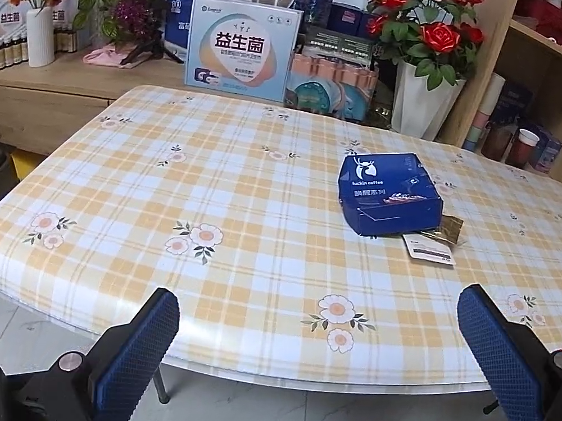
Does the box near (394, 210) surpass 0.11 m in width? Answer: Yes
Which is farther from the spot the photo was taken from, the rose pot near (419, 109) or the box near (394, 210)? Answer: The rose pot
